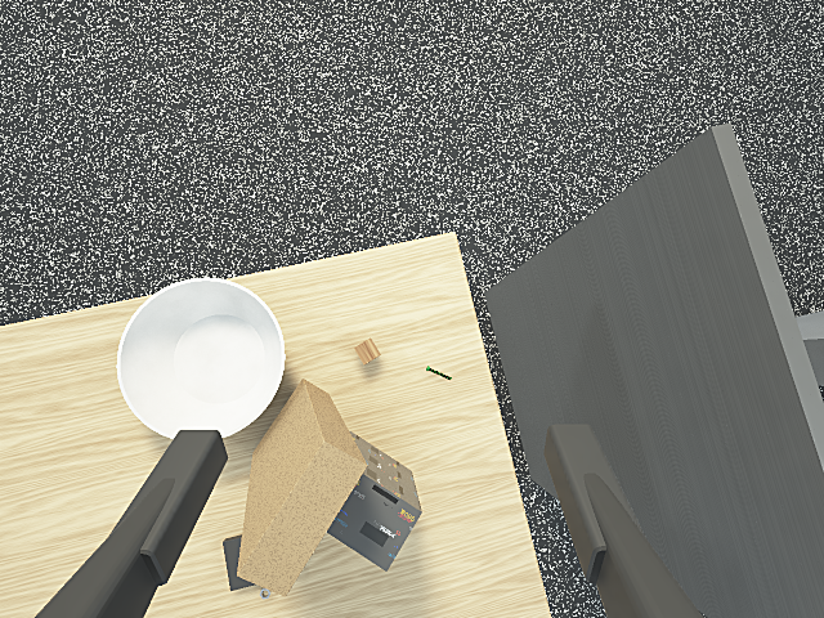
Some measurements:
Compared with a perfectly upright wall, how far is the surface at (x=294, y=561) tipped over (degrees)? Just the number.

73

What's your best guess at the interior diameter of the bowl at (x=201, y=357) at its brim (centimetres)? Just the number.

15

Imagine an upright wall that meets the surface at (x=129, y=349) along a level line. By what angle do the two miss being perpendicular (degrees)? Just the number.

70

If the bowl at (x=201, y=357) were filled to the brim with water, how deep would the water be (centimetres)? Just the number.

5

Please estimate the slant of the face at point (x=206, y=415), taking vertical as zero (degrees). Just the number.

39

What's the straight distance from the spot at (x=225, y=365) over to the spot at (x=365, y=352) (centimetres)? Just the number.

15

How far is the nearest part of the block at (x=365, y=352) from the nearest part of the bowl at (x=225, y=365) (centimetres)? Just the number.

7

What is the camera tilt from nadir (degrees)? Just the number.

8

